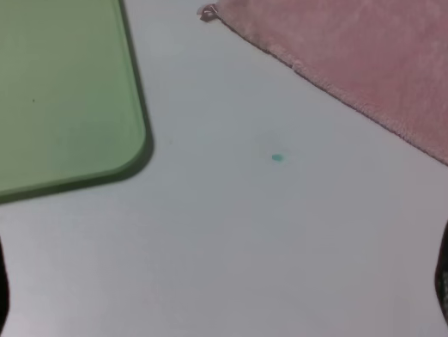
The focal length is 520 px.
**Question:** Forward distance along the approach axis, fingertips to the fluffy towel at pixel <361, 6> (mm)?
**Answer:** 408 mm

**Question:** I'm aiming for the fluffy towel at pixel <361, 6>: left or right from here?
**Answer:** Right

